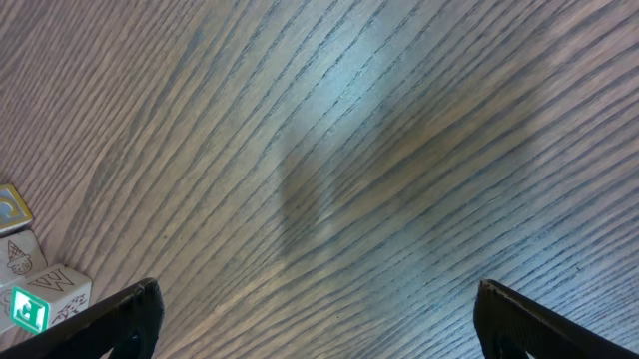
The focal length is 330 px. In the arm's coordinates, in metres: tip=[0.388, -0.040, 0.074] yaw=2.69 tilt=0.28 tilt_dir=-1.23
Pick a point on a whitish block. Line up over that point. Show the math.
Whitish block: at (23, 262)
Where the gripper would land: (348, 208)
Gap right in the picture: about -0.227 m
Gap up in the picture: about -0.055 m
Picture right, in the arm's axes = (cos(yaw), sin(yaw)) = (cos(2.69), sin(2.69)) = (-0.900, 0.436)
Picture up, in the arm's axes = (-sin(yaw), cos(yaw)) = (-0.436, -0.900)
Move = gap right * picture right + gap up * picture up = -0.227 * (-0.900, 0.436) + (-0.055) * (-0.436, -0.900) = (0.228, -0.049) m
Target = tip + move = (0.388, -0.040) + (0.228, -0.049) = (0.616, -0.089) m
Length of the move = sqrt(0.228^2 + (-0.049)^2) = 0.233 m
Lined up before moving (within 0.02 m)? 0.233 >= 0.02, so no
